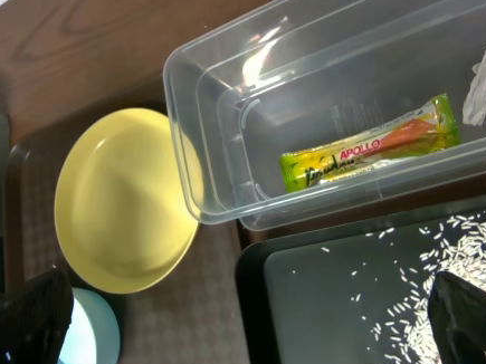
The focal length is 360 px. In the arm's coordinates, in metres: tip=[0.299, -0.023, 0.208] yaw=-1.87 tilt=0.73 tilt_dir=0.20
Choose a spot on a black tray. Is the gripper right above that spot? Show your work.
Black tray: pixel (310, 334)
Where the gripper would land: (351, 261)
Error right in the picture ≈ -0.035 m
Error up in the picture ≈ -0.058 m
Picture right, in the arm's axes = (cos(yaw), sin(yaw)) = (cos(-1.87), sin(-1.87)) = (-0.295, -0.956)
Picture up, in the arm's axes = (-sin(yaw), cos(yaw)) = (0.956, -0.295)
Move = error right × picture right + error up × picture up = -0.035 × (-0.295, -0.956) + (-0.058) × (0.956, -0.295) = (-0.045, 0.051) m
Target = tip + move = (0.299, -0.023) + (-0.045, 0.051) = (0.254, 0.028) m
Distance to move = √((-0.045)² + 0.051²) = 0.068 m
Lined up (within 0.02 m)? 0.068 ≥ 0.02, so no
